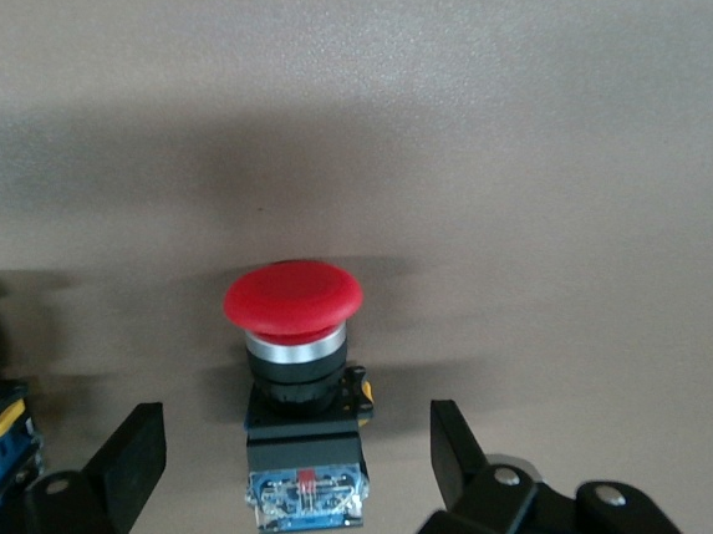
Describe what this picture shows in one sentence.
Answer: A push button with a red mushroom-shaped cap lies on a plain grey surface between two black gripper fingers, with part of another blue and yellow item at the left edge.
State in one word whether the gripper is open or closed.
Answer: Open
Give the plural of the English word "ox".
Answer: The plural is "oxen".
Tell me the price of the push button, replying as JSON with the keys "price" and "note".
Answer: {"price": null, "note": "The price can't be told from the photo."}
